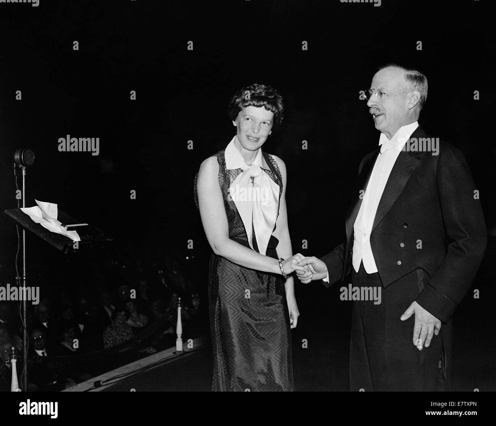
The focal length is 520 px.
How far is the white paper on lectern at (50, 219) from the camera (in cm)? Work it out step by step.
Edges: (22, 207), (80, 240)
True size across the view ≈ 38.4 cm
Size in the image = √((80 − 22)² + (240 − 207)²) = 67 px
Distance = focal length × true size ÷ size in the image = 520 × 38.4 ÷ 67 = 298.0 cm
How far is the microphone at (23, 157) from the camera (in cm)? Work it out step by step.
Edges: (13, 158), (35, 158)
True size across the view ≈ 13.1 cm
Size in the image = 35 − 13 = 22 px
Distance = focal length × true size ÷ size in the image = 520 × 13.1 ÷ 22 = 309.6 cm
